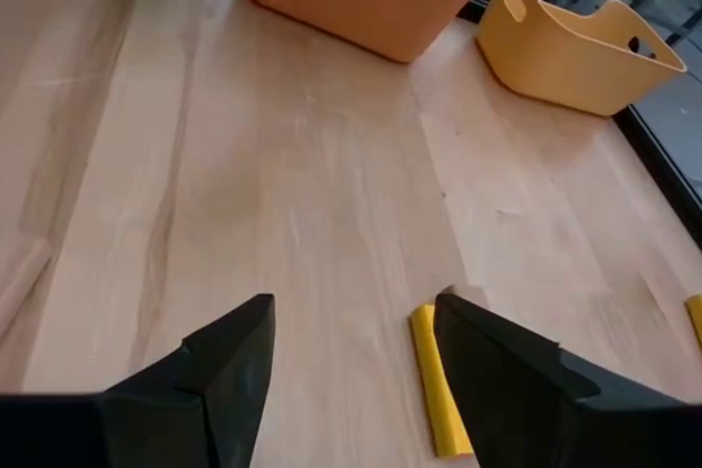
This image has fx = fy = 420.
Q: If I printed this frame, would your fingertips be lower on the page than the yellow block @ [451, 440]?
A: No
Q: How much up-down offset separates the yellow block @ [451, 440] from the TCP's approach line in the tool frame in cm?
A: 10.4 centimetres down
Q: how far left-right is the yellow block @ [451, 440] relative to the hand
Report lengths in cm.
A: 5.3 centimetres to the right
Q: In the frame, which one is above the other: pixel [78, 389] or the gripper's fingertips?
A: The gripper's fingertips
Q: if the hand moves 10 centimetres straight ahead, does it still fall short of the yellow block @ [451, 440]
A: No
